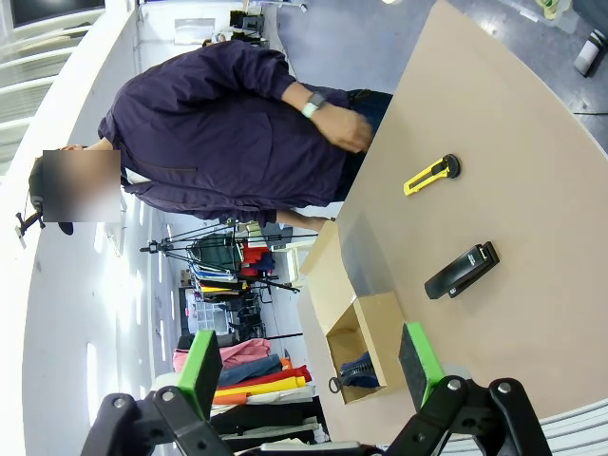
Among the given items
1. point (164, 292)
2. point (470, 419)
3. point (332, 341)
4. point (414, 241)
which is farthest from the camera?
point (164, 292)

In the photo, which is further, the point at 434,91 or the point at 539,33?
the point at 539,33

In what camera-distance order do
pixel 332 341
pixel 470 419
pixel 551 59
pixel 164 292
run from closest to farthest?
pixel 470 419
pixel 332 341
pixel 551 59
pixel 164 292

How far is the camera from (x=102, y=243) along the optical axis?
158.45 inches

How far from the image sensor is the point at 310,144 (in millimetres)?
809

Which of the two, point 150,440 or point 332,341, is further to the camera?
point 332,341

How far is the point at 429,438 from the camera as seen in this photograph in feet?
0.268

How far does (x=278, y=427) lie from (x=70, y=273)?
8.262ft

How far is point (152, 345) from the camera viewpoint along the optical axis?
5.877 metres

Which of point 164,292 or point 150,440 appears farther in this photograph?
point 164,292

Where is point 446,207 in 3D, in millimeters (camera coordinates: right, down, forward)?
(223, -44, 509)

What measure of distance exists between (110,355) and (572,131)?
477.8 cm

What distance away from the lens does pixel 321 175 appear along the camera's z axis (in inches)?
34.12

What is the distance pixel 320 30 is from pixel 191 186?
9.061 ft

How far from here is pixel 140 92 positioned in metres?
0.689

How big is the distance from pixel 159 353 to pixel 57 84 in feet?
16.681

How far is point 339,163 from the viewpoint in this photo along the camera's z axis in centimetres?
86.0

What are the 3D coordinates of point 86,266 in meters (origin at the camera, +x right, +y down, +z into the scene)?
(-2.479, 0.355, 3.397)

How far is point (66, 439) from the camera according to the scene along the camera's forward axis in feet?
6.652

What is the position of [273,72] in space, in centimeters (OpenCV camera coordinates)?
(-6.6, -34.9, 68.3)

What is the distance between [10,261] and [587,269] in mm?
2880

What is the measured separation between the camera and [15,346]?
166.9cm

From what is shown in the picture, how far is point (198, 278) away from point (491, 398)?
5.266 metres
